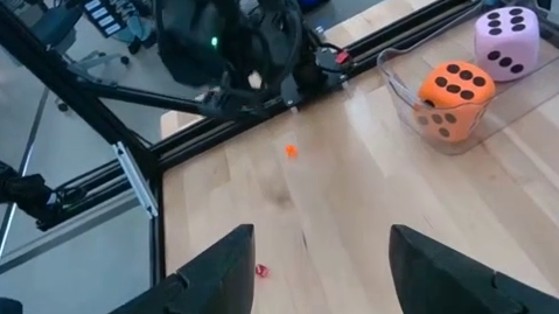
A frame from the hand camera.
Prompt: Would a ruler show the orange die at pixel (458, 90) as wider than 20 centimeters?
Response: nope

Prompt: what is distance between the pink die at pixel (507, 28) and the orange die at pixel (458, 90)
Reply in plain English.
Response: Roughly 14.0 centimeters in a straight line.

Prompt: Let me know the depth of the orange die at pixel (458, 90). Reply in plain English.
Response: Roughly 49.9 centimeters.

